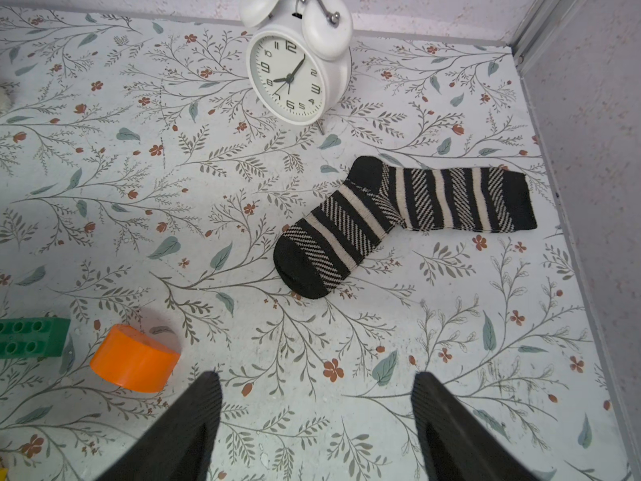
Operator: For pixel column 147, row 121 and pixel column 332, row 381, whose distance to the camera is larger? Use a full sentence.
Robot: Given pixel column 147, row 121 and pixel column 332, row 381, the farther one from the lens is pixel column 147, row 121.
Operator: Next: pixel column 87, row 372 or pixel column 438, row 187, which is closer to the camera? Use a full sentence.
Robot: Between pixel column 87, row 372 and pixel column 438, row 187, the lens is nearest to pixel column 87, row 372.
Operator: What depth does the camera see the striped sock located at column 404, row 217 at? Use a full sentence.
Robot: Judging by eye, the striped sock located at column 404, row 217 is 308mm from the camera.
